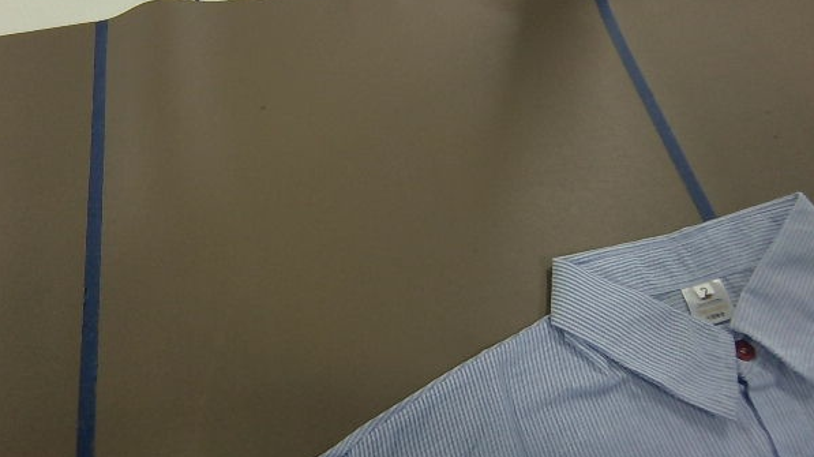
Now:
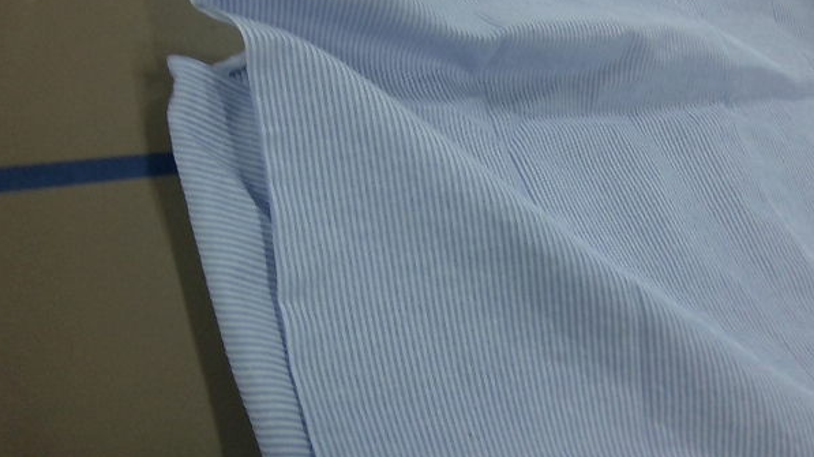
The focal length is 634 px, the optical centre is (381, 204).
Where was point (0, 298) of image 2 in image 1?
out of view
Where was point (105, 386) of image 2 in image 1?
out of view
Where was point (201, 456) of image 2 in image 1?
out of view
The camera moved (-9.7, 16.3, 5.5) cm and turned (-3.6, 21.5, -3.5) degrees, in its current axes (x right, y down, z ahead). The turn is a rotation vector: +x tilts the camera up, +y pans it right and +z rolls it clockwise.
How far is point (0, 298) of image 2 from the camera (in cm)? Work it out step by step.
In image 1: out of view, so can't triangulate
Depth by eye ≈ 20.0 cm
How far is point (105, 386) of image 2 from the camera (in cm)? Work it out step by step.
In image 1: out of view, so can't triangulate
Depth by eye ≈ 19.9 cm
